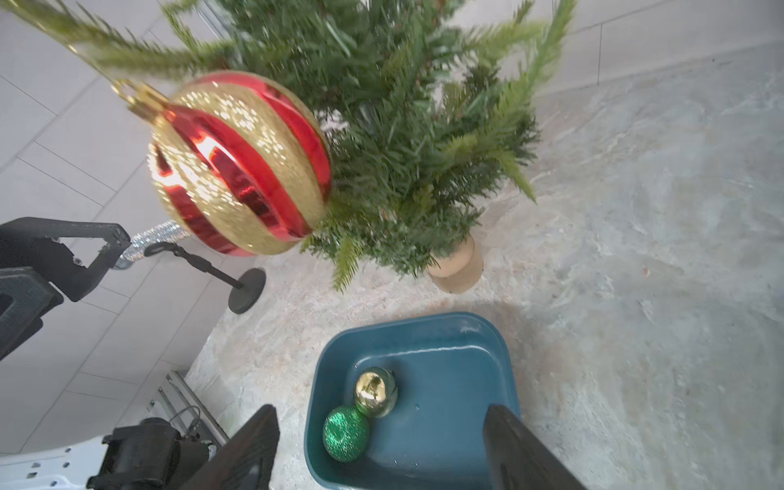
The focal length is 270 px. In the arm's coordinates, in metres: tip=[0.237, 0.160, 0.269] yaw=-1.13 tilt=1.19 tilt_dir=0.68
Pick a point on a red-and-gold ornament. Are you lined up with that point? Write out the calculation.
Red-and-gold ornament: pixel (246, 113)
Going straight down, the gripper lands at: (513, 466)
Gap right in the picture ≈ -0.015 m
Gap up in the picture ≈ 0.085 m
Picture right, in the arm's axes = (cos(yaw), sin(yaw)) = (cos(-1.13), sin(-1.13)) = (0.427, -0.904)
Picture up, in the arm's axes = (-sin(yaw), cos(yaw)) = (0.904, 0.427)
Move = gap right × picture right + gap up × picture up = -0.015 × (0.427, -0.904) + 0.085 × (0.904, 0.427) = (0.070, 0.050) m
Goal = tip + move = (0.237, 0.160) + (0.070, 0.050) = (0.307, 0.210) m
Length of the move = √(0.070² + 0.050²) = 0.086 m
Lined up (within 0.02 m)? 0.086 ≥ 0.02, so no
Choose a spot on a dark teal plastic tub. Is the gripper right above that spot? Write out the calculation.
Dark teal plastic tub: pixel (445, 354)
Going straight down, the gripper lands at: (513, 466)
Gap right in the picture ≈ -0.053 m
Gap up in the picture ≈ 0.113 m
Picture right, in the arm's axes = (cos(yaw), sin(yaw)) = (cos(-1.13), sin(-1.13)) = (0.427, -0.904)
Picture up, in the arm's axes = (-sin(yaw), cos(yaw)) = (0.904, 0.427)
Move = gap right × picture right + gap up × picture up = -0.053 × (0.427, -0.904) + 0.113 × (0.904, 0.427) = (0.080, 0.096) m
Goal = tip + move = (0.237, 0.160) + (0.080, 0.096) = (0.317, 0.256) m
Length of the move = √(0.080² + 0.096²) = 0.125 m
Lined up (within 0.02 m)? 0.125 ≥ 0.02, so no
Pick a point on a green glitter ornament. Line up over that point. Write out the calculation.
Green glitter ornament: pixel (347, 427)
Going straight down, the gripper lands at: (513, 466)
Gap right in the picture ≈ -0.174 m
Gap up in the picture ≈ 0.038 m
Picture right, in the arm's axes = (cos(yaw), sin(yaw)) = (cos(-1.13), sin(-1.13)) = (0.427, -0.904)
Picture up, in the arm's axes = (-sin(yaw), cos(yaw)) = (0.904, 0.427)
Move = gap right × picture right + gap up × picture up = -0.174 × (0.427, -0.904) + 0.038 × (0.904, 0.427) = (-0.040, 0.174) m
Goal = tip + move = (0.237, 0.160) + (-0.040, 0.174) = (0.197, 0.334) m
Length of the move = √((-0.040)² + 0.174²) = 0.179 m
Already lined up (within 0.02 m)? 0.179 ≥ 0.02, so no
